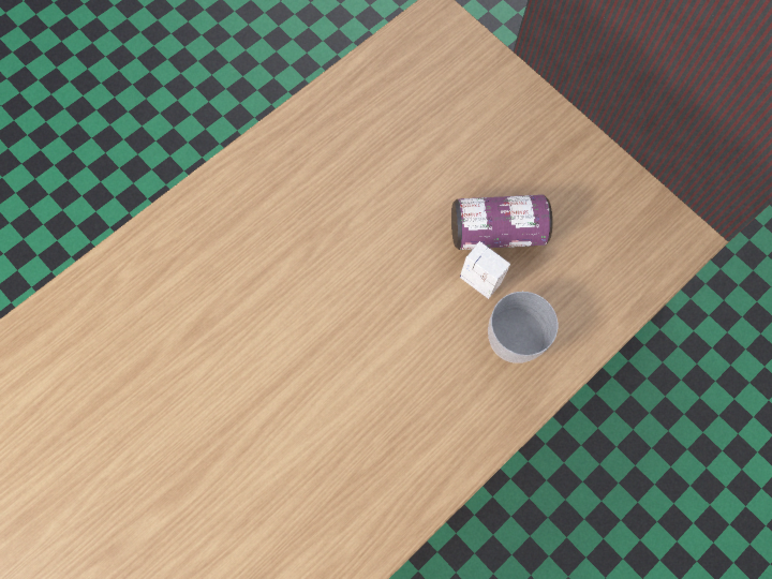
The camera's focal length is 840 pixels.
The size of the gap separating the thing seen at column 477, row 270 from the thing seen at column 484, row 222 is 0.008m.
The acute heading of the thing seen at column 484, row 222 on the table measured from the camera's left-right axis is 4 deg.
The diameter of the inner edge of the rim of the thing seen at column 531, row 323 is 0.080m.
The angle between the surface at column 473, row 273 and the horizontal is 90 deg.
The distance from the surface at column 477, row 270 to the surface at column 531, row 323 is 0.106m.
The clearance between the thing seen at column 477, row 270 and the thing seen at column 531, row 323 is 0.019m.
